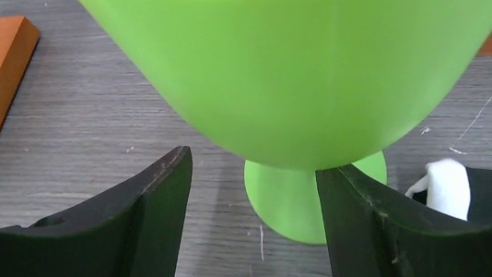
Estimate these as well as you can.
<question>Measure the sideways offset of the black-and-white striped cloth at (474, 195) from the jaws.
Options: 9.2 centimetres left | 9.2 centimetres right</question>
<answer>9.2 centimetres right</answer>
<question>Tell me how far into the scene the black-and-white striped cloth sits, measured from the camera.
Options: 8.5 centimetres | 14.8 centimetres</question>
<answer>14.8 centimetres</answer>
